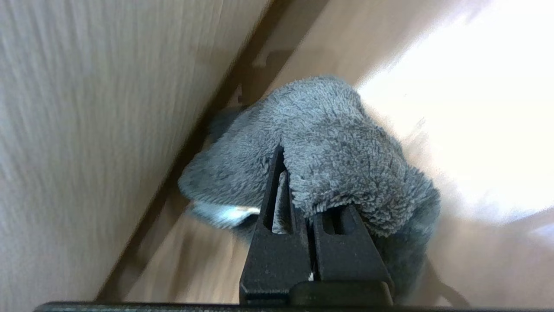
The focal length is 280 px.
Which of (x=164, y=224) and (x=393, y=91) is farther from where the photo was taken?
(x=164, y=224)

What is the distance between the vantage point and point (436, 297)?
14.1 centimetres

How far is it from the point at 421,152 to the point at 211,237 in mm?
133

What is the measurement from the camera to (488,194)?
0.412ft

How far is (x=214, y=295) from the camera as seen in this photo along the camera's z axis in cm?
18.5

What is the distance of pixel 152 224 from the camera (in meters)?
0.193

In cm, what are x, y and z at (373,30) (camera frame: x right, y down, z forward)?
(4.5, -6.1, 13.0)

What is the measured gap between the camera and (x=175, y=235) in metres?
0.188

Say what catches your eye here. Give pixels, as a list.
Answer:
- cloth (329, 156)

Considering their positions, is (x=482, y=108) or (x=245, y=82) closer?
(x=482, y=108)

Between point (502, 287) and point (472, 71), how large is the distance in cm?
10.2

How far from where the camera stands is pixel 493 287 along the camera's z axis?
5.17 inches

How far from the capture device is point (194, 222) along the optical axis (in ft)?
0.599

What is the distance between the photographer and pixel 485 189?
0.412ft

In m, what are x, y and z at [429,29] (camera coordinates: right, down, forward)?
(0.068, -0.059, 0.123)

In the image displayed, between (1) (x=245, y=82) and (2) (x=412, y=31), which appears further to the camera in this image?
(1) (x=245, y=82)

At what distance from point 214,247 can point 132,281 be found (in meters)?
0.082

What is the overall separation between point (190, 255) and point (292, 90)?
13.5cm
